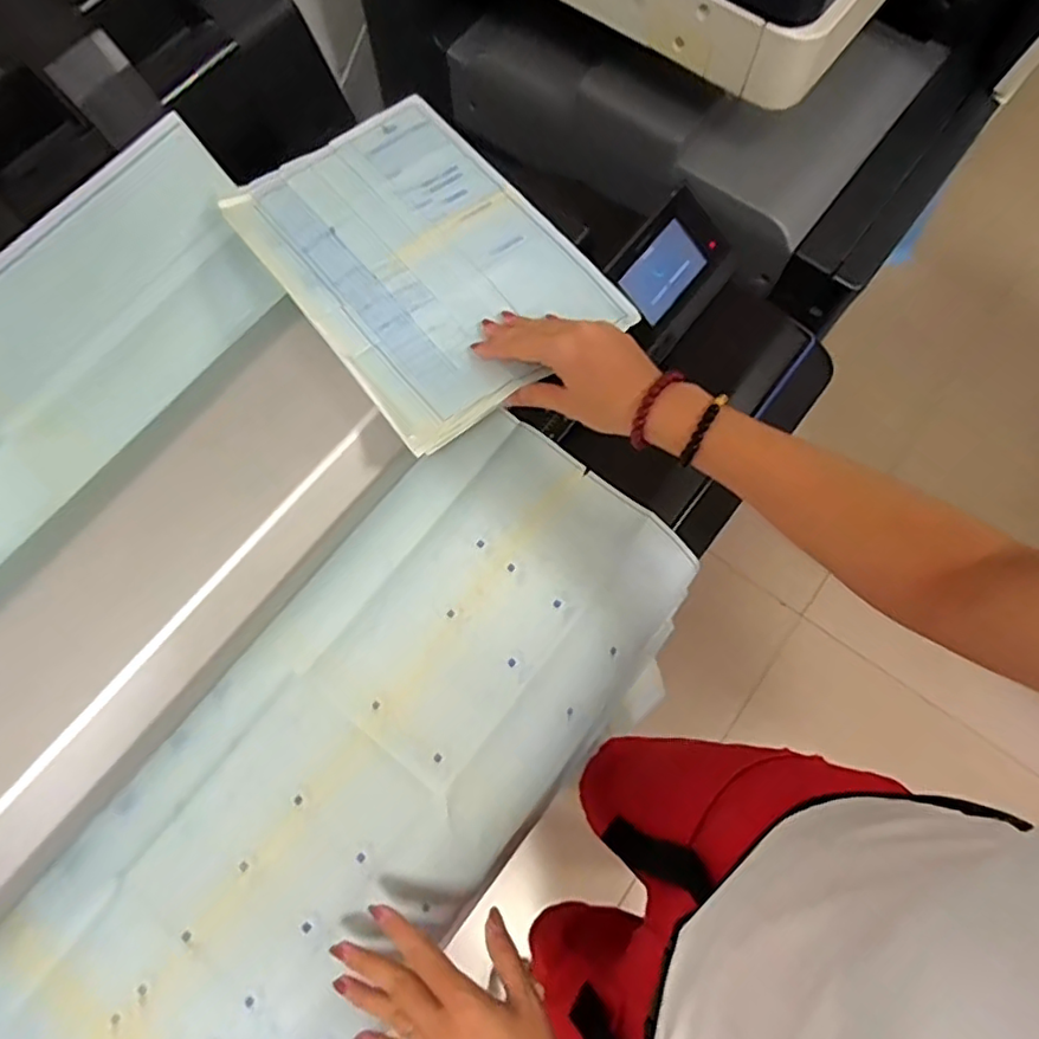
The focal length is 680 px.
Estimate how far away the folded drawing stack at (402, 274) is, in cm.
57.3
